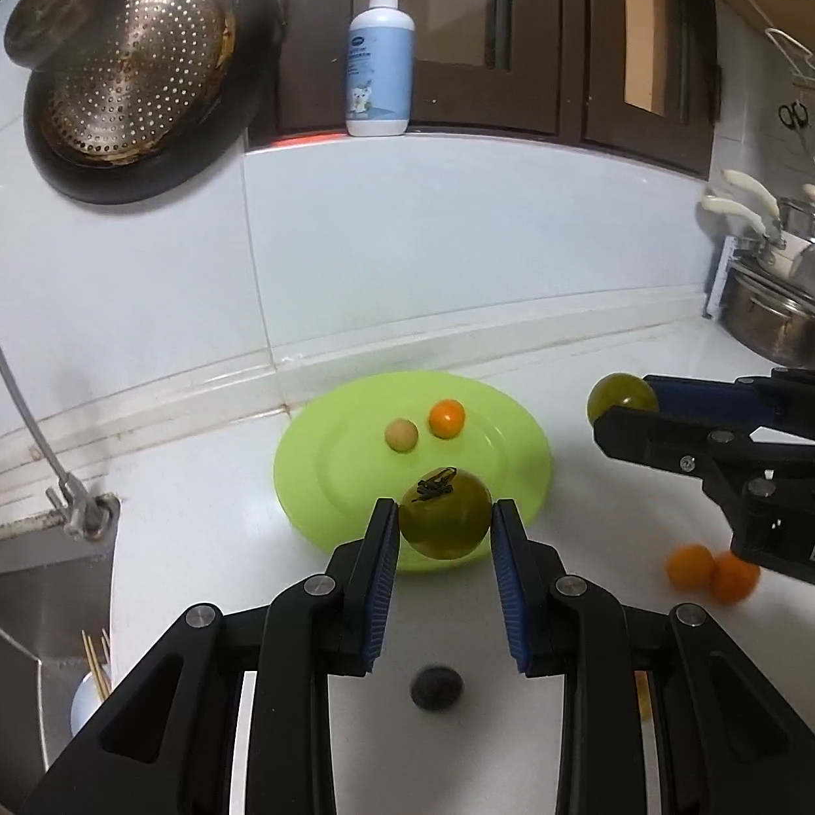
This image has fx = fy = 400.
Input: Quick one: depth of the green plate?
A) 26.7 in B) 57.2 in C) 12.5 in D) 122.2 in
Output: C)
Input: Is the yellow-green fruit @ x=443, y=514 farther from the camera than the small tan round fruit @ x=400, y=434, or is it the other way around?
A) the small tan round fruit B) the yellow-green fruit
Output: A)
Input: Wider than 0.47 in? I mean the yellow-green fruit @ x=443, y=514.
A) No B) Yes
Output: B)
